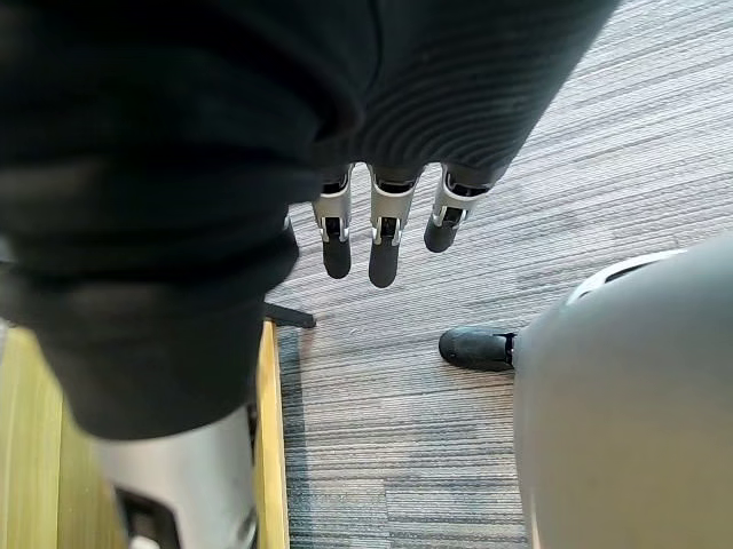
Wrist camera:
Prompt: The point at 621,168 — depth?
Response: 18.7 in.

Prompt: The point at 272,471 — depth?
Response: 19.6 in.

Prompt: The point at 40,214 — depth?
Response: 1.4 in.

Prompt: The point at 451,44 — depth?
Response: 1.8 in.

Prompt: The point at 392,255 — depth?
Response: 6.8 in.

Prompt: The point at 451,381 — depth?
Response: 20.3 in.

